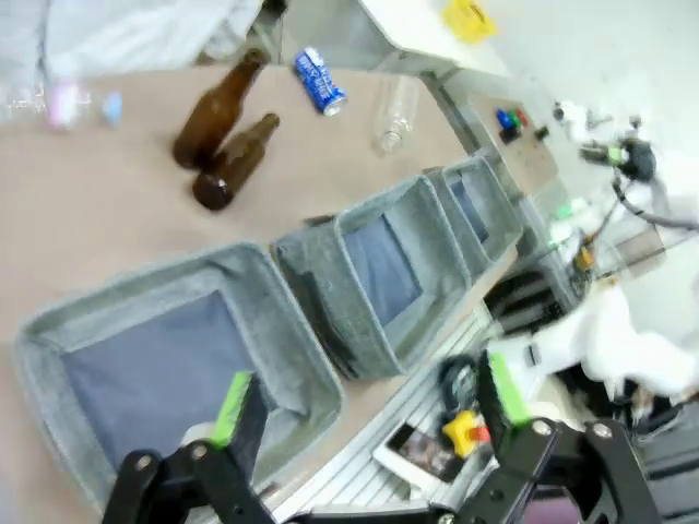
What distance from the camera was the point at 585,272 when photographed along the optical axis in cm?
184.6

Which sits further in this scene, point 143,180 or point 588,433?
point 143,180

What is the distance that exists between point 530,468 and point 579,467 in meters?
0.021

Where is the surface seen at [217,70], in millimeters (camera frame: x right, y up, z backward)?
(-217, 325, -571)

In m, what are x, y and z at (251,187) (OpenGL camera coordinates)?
(-0.139, 0.114, -0.541)

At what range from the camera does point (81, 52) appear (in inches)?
16.09

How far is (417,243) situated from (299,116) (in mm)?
309

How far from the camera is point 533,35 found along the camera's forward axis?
271.0 cm

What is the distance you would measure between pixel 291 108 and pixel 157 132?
261mm

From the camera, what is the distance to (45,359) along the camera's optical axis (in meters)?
0.275

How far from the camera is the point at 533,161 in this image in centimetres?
217.2

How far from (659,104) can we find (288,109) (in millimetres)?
3322

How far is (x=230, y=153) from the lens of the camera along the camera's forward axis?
18.92 inches

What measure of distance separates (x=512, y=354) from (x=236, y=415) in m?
0.946

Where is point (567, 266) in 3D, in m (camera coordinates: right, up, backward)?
(1.097, 0.006, -1.795)

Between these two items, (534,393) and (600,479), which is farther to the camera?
(534,393)

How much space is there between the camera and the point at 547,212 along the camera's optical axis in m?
1.889

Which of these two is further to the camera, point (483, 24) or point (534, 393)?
point (483, 24)

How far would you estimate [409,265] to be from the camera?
701 millimetres

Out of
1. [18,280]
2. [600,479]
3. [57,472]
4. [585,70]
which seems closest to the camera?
[600,479]

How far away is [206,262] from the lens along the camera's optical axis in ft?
1.363

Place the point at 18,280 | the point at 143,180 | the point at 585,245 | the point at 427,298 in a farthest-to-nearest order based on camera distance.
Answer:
the point at 585,245 → the point at 427,298 → the point at 143,180 → the point at 18,280

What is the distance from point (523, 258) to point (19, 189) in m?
1.947
